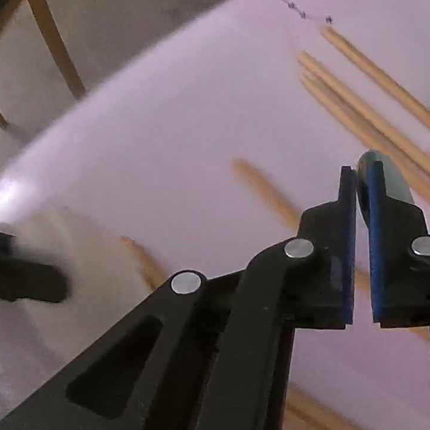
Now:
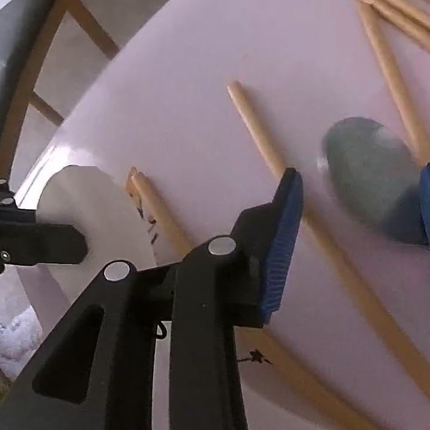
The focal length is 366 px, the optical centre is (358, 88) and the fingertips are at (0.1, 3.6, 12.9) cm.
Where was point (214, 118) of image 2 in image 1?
[211, 198]
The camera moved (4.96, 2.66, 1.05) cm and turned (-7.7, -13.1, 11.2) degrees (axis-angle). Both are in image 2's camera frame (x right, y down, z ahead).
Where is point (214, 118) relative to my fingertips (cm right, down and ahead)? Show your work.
Match in image 1: (211, 198)
Lens distortion: large, but it mostly cancels out here
Without the rotation = (211, 198) rotated by (7.7, 13.1, -11.2) degrees = (321, 158)
Parallax in x = 321 - 214 = 107 px
Pixels from centre = 321 - 358 = -37 px
Depth = (focal length * move right - pixels from centre * move ahead) / parallax = (366 * 4.96 - (-37) * 1.05) / 107 = (1815.36 - (-38.85)) / 107 = 1854.21 / 107 = 17.3 cm
Right of the camera ≈ -7.2 cm
Down from the camera ≈ 1.6 cm
Offset = (right, down, depth) - fingertips = (-7.2, 1.6, 17.3) - (0.1, 3.6, 12.9) = (-7.3, -2.0, 4.4) cm
Between the fingers? no
